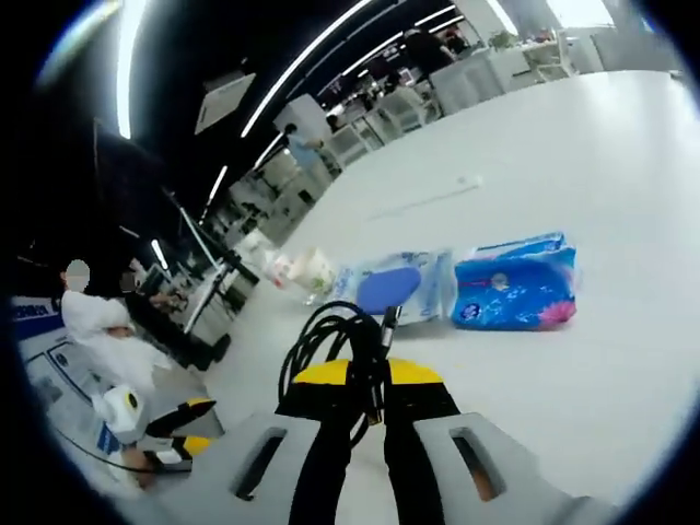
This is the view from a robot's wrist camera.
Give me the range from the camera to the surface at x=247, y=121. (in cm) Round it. About 396 cm
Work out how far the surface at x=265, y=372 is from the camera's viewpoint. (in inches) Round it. About 15 in
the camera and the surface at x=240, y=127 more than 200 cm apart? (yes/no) Yes
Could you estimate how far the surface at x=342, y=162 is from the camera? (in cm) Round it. About 303 cm
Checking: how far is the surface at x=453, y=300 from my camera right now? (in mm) About 233 mm
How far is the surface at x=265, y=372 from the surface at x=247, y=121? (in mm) About 5290 mm
